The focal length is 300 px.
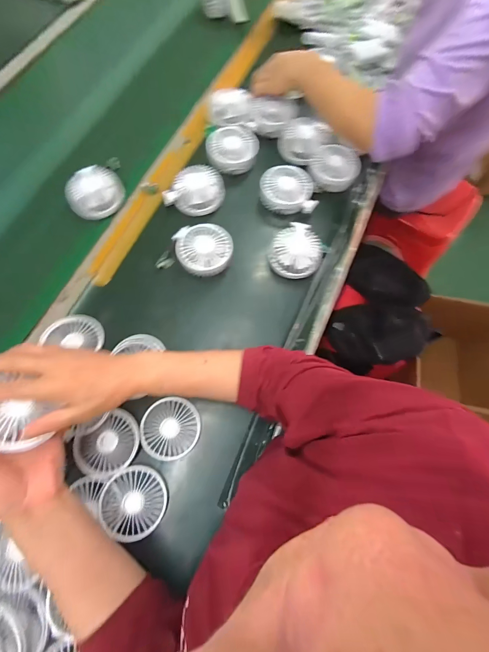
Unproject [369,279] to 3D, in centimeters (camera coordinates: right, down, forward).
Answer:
(31.8, -11.8, 76.1)

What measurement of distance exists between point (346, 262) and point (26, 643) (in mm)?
712

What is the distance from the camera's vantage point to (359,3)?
2.277ft

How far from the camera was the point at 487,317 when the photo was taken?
1030 mm

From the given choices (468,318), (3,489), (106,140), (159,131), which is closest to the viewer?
(3,489)

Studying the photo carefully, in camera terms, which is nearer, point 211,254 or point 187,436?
point 187,436

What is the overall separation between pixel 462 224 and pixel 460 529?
40.96 inches

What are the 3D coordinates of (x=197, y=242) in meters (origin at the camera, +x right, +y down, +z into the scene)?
(-0.081, -0.144, 0.514)

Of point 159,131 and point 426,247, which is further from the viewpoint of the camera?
point 426,247

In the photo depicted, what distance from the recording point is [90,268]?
0.52 m

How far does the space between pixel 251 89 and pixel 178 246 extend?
39.5cm

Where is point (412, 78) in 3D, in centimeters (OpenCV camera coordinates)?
(26.1, -38.6, 46.6)

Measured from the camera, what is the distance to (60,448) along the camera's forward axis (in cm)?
34.4

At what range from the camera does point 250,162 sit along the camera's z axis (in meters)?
0.60

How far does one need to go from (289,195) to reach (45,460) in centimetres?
55.3

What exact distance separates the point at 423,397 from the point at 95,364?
1.045 feet

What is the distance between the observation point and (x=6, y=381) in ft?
1.04

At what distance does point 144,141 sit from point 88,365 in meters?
0.64

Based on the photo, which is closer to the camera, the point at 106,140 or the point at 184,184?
the point at 184,184

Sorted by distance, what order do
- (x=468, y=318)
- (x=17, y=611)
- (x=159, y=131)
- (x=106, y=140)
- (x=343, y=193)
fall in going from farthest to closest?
(x=468, y=318), (x=159, y=131), (x=106, y=140), (x=343, y=193), (x=17, y=611)

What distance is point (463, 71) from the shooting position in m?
0.42

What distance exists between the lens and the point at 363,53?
0.68 metres

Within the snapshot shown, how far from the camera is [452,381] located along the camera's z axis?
1.21 metres
